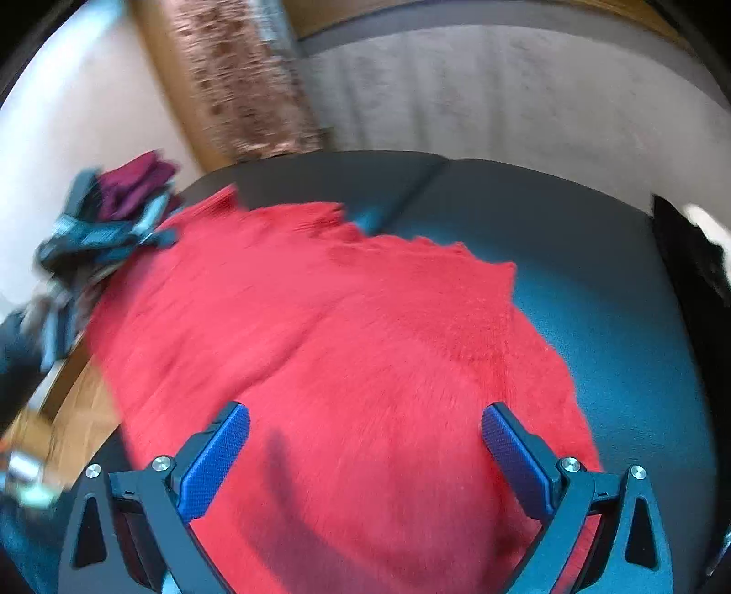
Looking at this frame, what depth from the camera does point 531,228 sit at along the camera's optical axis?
23.5 cm

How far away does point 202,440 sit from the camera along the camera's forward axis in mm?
78

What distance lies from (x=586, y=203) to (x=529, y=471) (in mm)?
337

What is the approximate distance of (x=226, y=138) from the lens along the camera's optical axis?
602mm

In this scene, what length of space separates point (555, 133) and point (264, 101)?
600mm

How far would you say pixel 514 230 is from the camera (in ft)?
0.783

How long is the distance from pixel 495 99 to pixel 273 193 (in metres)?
0.424

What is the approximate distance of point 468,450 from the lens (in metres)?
0.109

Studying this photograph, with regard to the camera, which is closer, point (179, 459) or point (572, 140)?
point (179, 459)

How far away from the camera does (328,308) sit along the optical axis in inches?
7.21

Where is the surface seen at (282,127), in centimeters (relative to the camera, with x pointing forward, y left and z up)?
(52.6, 18.8, 43.9)

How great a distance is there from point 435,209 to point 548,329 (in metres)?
0.179

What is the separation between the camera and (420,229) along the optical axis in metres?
0.267

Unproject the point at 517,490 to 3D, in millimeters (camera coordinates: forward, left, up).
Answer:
(71, -52, -59)

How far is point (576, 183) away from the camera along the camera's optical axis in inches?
10.51

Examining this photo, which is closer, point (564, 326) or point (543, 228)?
point (564, 326)

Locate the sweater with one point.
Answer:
(366, 329)

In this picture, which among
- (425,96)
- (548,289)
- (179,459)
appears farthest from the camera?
(425,96)
